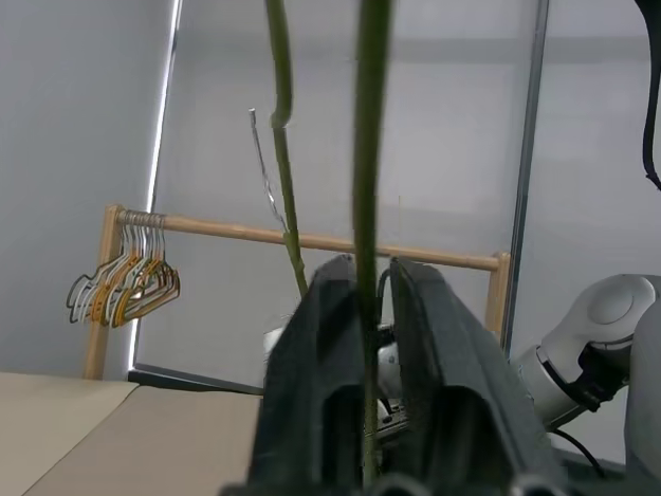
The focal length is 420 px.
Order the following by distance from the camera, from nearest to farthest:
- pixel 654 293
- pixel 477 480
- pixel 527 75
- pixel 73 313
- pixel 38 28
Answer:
pixel 477 480
pixel 654 293
pixel 73 313
pixel 38 28
pixel 527 75

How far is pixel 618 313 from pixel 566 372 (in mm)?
60

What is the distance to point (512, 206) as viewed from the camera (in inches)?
51.40

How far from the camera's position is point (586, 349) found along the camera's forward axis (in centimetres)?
31.5

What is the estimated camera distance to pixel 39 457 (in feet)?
1.646

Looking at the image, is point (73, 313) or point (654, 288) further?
point (73, 313)

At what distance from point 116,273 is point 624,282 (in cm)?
74.6

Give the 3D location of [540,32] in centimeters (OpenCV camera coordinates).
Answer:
(64.4, -66.3, 126.2)

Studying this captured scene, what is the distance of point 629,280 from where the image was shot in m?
0.309

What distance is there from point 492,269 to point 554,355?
46.0 cm

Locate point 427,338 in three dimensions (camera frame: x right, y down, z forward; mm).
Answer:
(16, 15, 67)

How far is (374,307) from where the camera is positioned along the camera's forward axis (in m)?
0.080

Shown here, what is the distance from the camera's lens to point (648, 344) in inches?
10.30

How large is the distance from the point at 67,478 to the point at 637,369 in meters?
0.568

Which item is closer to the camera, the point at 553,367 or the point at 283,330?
the point at 283,330

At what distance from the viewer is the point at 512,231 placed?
4.291 feet

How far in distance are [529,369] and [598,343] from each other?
0.191 ft

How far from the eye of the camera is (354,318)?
0.072 metres

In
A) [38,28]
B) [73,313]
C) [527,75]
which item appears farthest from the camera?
[527,75]

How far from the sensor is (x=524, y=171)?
1285mm

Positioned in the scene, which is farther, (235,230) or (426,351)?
(235,230)

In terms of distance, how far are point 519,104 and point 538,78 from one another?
3.59 inches

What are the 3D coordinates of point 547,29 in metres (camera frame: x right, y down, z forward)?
(0.664, -0.672, 1.262)
